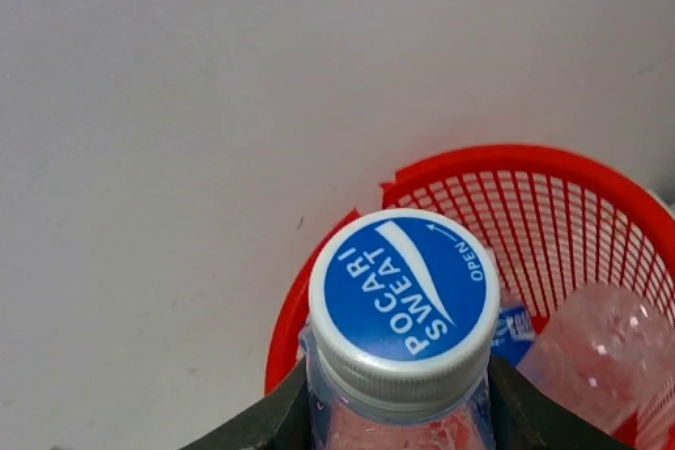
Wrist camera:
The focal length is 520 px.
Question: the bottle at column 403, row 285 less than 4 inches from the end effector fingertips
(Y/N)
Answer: Y.

